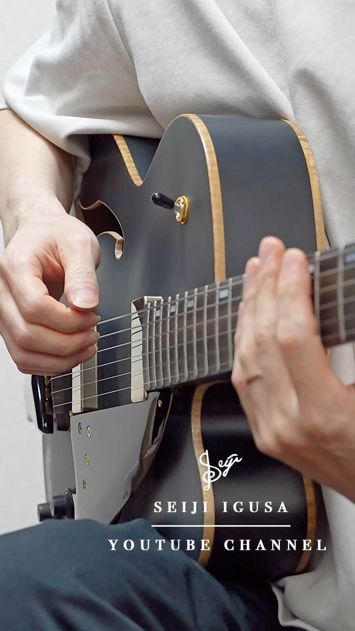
what is distance of the archtop electric guitar at column 187, row 339 to the camera
That's 67.7 centimetres.

From the camera's point of view, is the point at column 221, row 58 more than 200 centimetres away? (yes/no)
No

Is the fret wire at column 340, row 299 less than 20 centimetres away from where the picture was taken? (yes/no)
No

Find the depth of the guitar string at column 153, row 336.
About 72.1 centimetres.

Estimate the depth separation of the point at column 124, row 89 relative to the point at column 324, row 200.
17.5 centimetres more distance.

